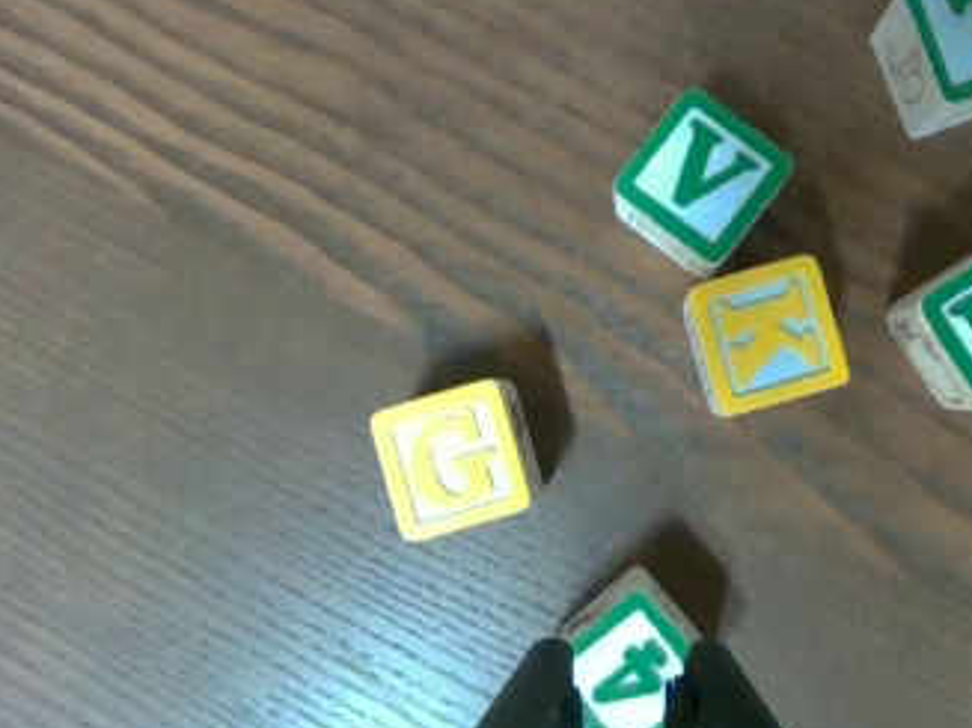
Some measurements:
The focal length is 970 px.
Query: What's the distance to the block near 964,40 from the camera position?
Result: about 21.6 centimetres
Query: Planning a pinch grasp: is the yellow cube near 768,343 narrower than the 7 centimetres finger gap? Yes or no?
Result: yes
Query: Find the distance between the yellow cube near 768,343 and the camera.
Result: about 21.4 centimetres
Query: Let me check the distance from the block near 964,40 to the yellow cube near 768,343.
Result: about 8.2 centimetres
